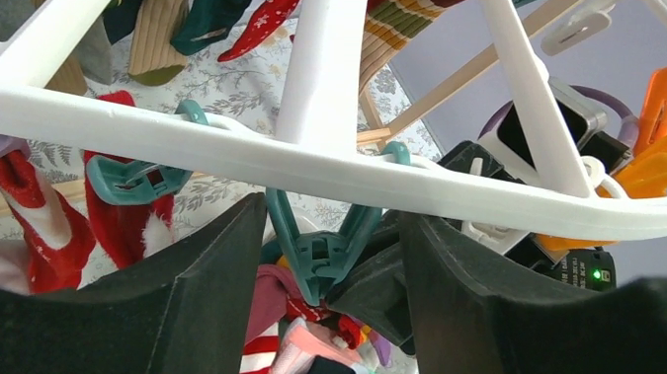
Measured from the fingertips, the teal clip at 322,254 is 1.9 centimetres away.
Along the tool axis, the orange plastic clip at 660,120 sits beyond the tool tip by 8.3 centimetres.
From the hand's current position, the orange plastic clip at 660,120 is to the right.
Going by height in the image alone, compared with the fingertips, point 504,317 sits lower.
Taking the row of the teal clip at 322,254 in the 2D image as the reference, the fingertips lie above it.
